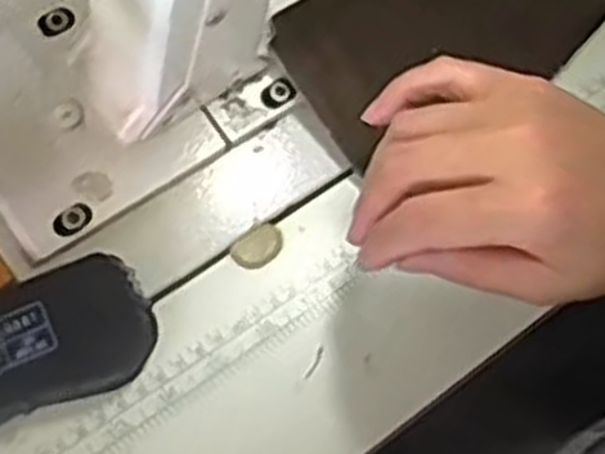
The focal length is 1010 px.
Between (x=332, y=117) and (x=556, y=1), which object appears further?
(x=556, y=1)

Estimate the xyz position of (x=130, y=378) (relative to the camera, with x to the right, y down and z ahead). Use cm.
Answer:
(-7.3, 6.4, 43.4)

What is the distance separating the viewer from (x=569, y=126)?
0.373 meters

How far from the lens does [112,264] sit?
43.5 cm

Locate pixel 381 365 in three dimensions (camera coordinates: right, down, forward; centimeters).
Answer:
(3.5, 6.2, 45.4)

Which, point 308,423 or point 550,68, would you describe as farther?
point 550,68

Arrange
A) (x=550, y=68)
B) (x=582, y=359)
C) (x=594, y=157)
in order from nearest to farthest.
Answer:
(x=594, y=157) < (x=550, y=68) < (x=582, y=359)

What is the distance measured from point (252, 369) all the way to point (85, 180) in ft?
0.368

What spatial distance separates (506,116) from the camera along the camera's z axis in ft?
1.212

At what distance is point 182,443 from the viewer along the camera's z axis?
0.434m

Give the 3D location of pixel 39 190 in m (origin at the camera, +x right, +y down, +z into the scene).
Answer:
(-0.116, -0.016, 0.447)

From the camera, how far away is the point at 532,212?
348 millimetres

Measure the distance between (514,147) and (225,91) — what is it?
164 mm

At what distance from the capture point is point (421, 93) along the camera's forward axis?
40.0cm

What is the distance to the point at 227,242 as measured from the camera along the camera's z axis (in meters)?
0.464

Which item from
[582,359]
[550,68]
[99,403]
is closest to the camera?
[99,403]

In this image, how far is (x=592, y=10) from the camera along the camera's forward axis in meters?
0.531

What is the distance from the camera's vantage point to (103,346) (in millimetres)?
428

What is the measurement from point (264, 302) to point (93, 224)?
8.4 centimetres

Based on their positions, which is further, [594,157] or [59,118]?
[59,118]

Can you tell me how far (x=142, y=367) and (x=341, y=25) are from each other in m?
0.186

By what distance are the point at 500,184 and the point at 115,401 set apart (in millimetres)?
192

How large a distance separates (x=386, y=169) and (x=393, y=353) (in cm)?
10.8
